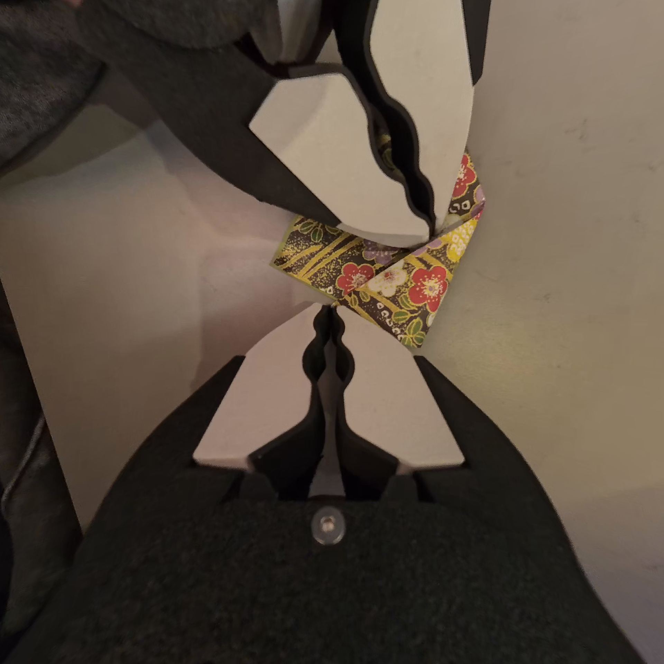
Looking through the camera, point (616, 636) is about 4.1 cm away.
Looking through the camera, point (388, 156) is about 12.9 cm away.
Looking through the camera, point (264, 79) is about 6.7 cm away.
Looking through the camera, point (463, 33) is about 7.6 cm away.
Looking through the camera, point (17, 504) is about 16.6 cm away.
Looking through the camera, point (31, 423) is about 17.2 cm away.
